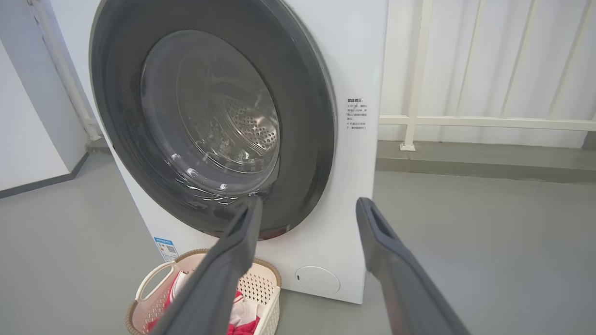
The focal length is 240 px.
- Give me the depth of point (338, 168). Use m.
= 0.399
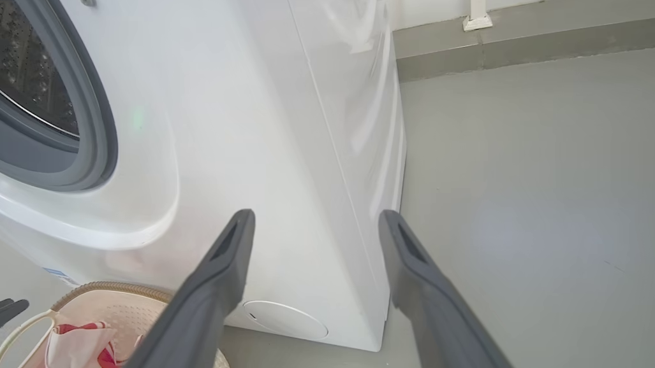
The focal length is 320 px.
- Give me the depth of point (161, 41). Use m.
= 0.138
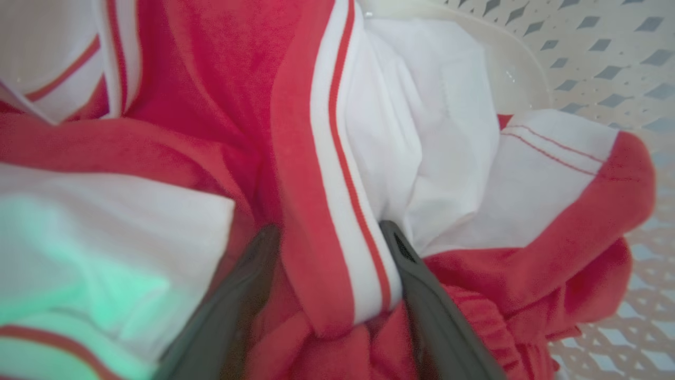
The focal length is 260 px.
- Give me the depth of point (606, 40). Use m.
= 0.142
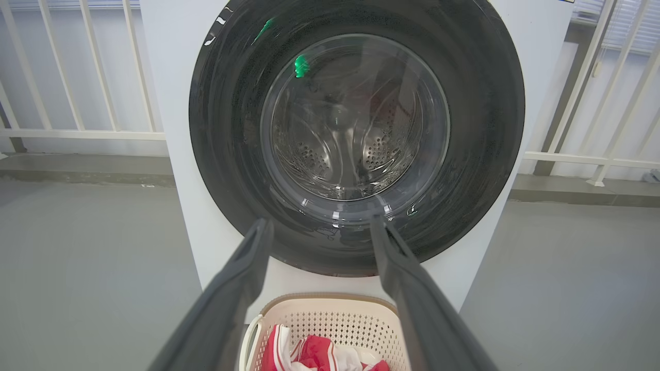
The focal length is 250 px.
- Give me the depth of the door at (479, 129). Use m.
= 0.350
